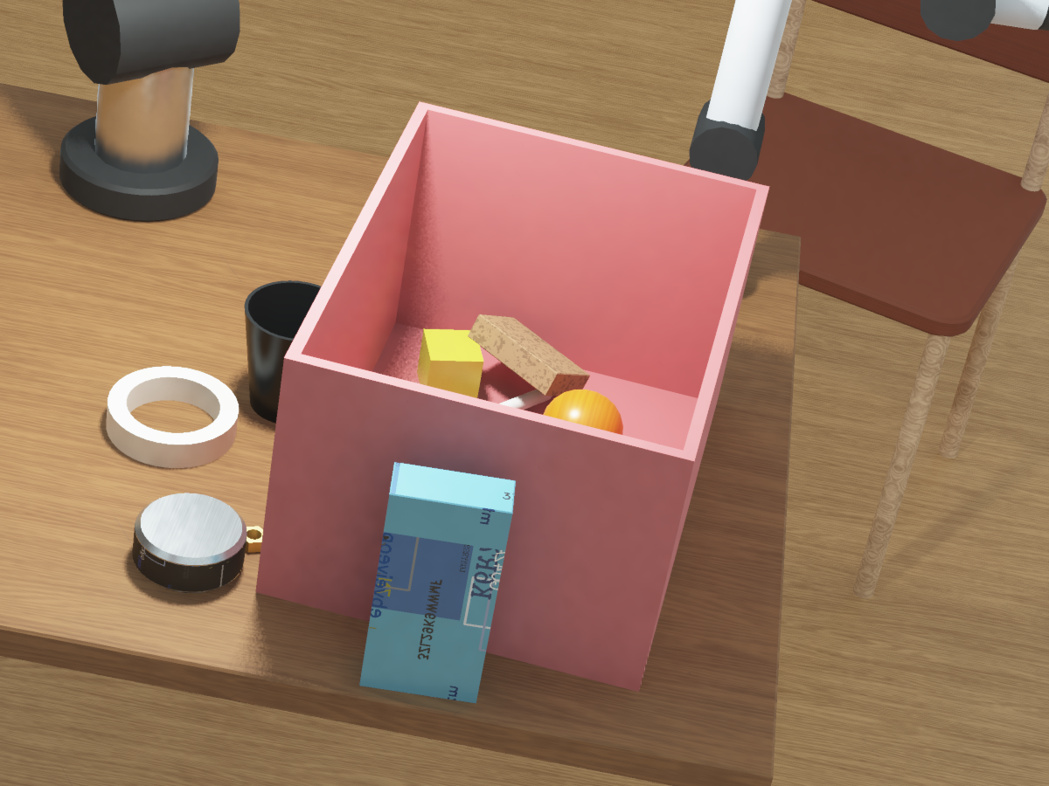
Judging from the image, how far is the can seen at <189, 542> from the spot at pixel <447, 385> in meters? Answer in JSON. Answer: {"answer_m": 0.32}
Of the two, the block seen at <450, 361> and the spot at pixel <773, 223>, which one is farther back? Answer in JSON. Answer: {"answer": "spot at pixel <773, 223>"}
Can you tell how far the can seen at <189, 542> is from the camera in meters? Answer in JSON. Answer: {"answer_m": 1.97}
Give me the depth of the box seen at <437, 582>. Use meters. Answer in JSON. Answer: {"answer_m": 1.86}
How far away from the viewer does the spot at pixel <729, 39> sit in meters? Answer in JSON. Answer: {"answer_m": 2.28}
